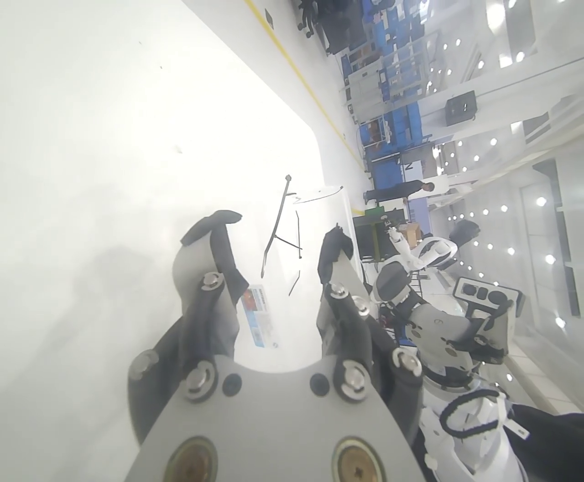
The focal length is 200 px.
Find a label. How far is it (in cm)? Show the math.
Position in the image: (256, 310)
Edge pixels: (250, 286), (266, 347)
Size in the image = sqrt((266 - 250)^2 + (347 - 286)^2) = 63 px
Physical size: about 5.8 cm
Depth = focal length * physical size / size in the image = 200 * 5.8 / 63 = 18.4 cm
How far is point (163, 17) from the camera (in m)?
0.218
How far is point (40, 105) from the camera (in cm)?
13.1
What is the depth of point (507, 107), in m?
5.110
